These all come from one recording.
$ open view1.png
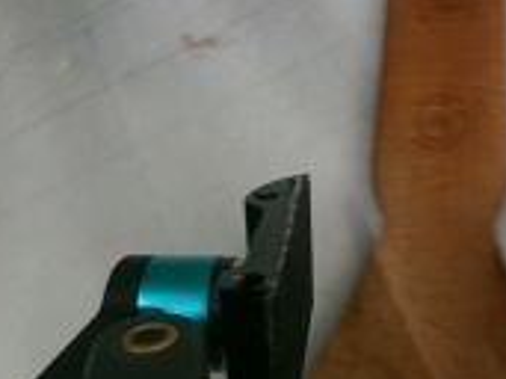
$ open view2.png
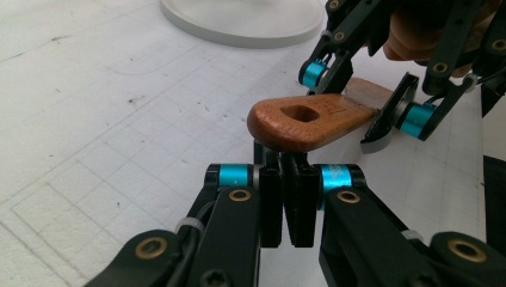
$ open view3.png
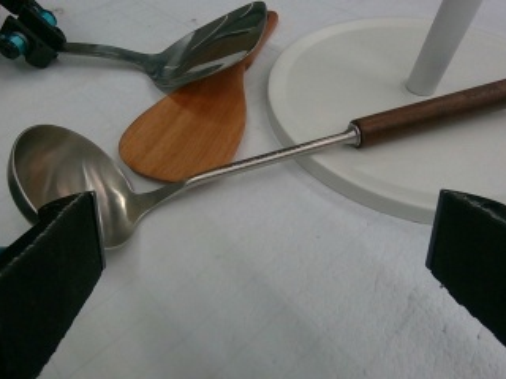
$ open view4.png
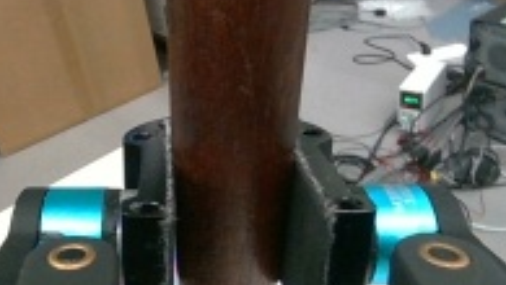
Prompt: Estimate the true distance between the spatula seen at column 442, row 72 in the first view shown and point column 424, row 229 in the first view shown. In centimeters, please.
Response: 3.2

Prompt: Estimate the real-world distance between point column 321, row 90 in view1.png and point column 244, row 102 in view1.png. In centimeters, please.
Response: 1.7

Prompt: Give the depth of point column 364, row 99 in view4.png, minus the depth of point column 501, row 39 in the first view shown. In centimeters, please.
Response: 203.2

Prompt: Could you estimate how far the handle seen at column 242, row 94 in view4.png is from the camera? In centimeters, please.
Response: 8.1

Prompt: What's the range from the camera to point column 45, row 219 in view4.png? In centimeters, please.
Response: 7.7

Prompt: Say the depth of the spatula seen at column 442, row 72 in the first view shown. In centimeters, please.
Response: 10.9

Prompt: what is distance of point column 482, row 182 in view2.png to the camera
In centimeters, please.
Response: 19.5

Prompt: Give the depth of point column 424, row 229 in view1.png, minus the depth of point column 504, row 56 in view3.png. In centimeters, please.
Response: -17.7

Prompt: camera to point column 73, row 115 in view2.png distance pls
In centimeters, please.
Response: 18.6

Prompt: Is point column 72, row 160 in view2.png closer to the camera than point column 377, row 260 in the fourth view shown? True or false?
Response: False

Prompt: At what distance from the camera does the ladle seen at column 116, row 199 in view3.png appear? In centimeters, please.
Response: 18.2

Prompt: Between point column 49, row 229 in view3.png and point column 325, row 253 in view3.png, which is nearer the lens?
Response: point column 49, row 229 in view3.png

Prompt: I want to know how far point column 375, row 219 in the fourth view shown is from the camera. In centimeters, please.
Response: 8.0

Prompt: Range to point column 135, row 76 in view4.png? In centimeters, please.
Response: 231.1

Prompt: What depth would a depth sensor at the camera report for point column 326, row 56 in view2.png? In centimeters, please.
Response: 15.4

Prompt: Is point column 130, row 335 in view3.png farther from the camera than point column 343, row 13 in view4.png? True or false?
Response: False

